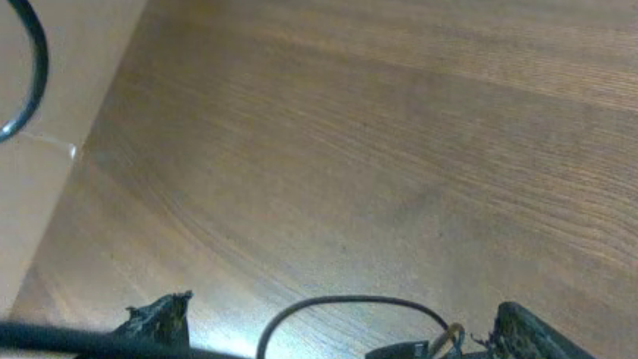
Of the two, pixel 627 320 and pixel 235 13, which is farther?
pixel 235 13

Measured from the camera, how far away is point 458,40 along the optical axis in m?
0.434

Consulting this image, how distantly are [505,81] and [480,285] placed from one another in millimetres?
172

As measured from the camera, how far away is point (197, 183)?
2.064ft

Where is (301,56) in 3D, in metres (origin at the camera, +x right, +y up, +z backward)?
(-0.021, 0.148, -0.564)

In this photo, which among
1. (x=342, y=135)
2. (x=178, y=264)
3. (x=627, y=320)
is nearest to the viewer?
(x=627, y=320)

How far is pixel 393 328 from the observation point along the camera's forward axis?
41.0cm

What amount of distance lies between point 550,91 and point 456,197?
11.4cm

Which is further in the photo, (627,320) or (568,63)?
(568,63)

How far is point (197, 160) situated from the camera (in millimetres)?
641

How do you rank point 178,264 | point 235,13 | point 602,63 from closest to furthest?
point 602,63 → point 178,264 → point 235,13

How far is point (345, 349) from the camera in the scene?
43.4 centimetres

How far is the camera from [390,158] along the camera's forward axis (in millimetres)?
451

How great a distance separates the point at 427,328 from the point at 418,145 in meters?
0.159

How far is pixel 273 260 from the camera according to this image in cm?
51.4

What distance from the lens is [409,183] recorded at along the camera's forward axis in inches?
17.03

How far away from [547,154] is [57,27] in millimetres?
771

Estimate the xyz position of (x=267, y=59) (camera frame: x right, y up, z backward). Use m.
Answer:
(-0.065, 0.154, -0.603)

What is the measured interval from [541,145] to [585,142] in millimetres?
32

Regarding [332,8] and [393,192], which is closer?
[393,192]

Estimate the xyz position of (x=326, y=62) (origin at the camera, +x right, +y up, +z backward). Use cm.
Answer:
(0.9, 13.4, -53.5)

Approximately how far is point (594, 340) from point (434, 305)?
0.118 metres

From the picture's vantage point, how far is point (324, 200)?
0.489 meters
